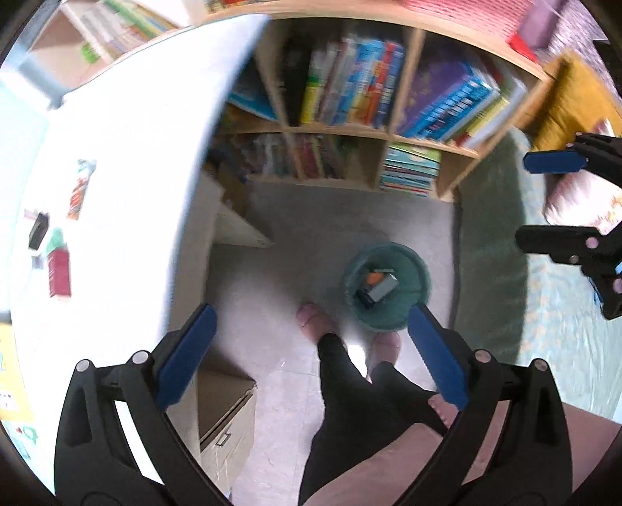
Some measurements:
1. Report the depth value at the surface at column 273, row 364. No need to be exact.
857 mm
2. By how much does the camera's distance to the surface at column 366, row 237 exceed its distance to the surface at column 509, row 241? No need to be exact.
411 mm
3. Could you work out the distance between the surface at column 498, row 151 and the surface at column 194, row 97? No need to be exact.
833 mm
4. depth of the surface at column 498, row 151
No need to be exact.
566 mm
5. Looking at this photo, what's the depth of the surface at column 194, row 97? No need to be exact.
208 mm
